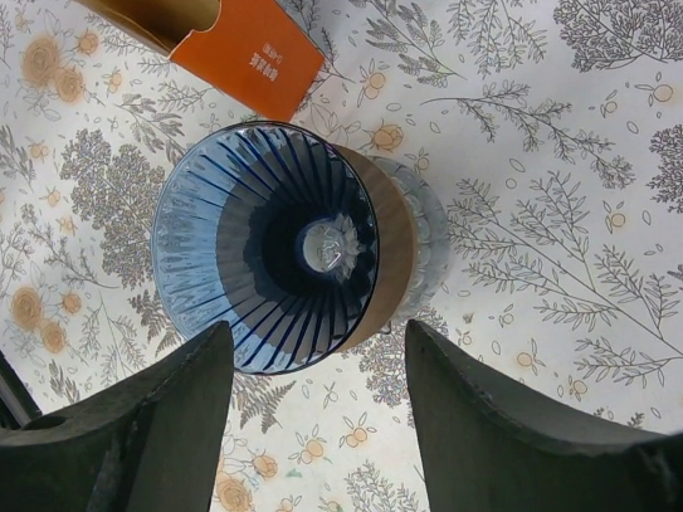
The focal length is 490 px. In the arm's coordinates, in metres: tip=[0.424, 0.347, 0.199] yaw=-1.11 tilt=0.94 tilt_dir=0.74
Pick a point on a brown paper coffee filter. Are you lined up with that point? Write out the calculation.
Brown paper coffee filter: pixel (167, 3)
Spot straight below the gripper: (417, 303)
Offset right in the image ≈ -0.115 m
Offset up in the image ≈ 0.168 m
Image right, in the arm's axes = (cos(yaw), sin(yaw)) = (cos(-1.11), sin(-1.11)) = (0.445, -0.896)
Image up, in the arm's axes = (-sin(yaw), cos(yaw)) = (0.896, 0.445)
Move = offset right × image right + offset up × image up = -0.115 × (0.445, -0.896) + 0.168 × (0.896, 0.445) = (0.099, 0.178) m
Target = tip + move = (0.424, 0.347) + (0.099, 0.178) = (0.523, 0.525) m
Distance to move = √(0.099² + 0.178²) = 0.204 m
Lined up (within 0.02 m)? 0.204 ≥ 0.02, so no
